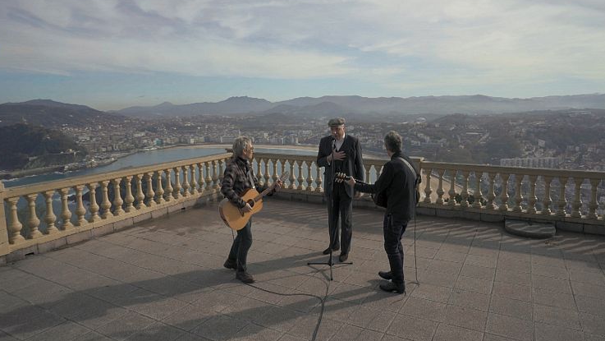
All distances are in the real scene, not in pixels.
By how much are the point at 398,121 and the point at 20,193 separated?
1379cm

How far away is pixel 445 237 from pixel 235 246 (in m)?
3.40

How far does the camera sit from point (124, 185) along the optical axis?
6818mm

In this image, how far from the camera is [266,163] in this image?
29.2 ft

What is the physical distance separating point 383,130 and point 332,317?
7.86m

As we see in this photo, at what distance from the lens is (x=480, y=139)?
1041 centimetres

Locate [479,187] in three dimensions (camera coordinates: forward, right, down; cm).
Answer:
(652, 336, 32)

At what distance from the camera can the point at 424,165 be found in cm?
700

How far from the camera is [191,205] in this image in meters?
7.93

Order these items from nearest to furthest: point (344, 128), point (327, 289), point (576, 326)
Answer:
point (576, 326) → point (327, 289) → point (344, 128)

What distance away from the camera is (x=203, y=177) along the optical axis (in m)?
8.56

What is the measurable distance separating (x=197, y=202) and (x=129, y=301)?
14.2ft

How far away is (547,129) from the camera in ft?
34.0

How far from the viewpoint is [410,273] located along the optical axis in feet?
14.2

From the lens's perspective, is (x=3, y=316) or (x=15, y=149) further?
(x=15, y=149)

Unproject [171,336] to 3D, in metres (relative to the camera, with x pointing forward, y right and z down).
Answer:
(3.15, -1.11, 1.42)

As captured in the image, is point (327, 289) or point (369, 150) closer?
point (327, 289)

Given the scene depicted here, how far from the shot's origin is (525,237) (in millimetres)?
5576

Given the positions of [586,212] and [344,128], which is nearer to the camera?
[344,128]

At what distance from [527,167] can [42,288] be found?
7.37m

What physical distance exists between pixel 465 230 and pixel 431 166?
1.46m

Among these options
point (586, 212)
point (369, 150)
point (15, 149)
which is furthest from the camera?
point (15, 149)

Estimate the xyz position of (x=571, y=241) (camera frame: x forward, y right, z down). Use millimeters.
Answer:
(5348, 4233, 1108)
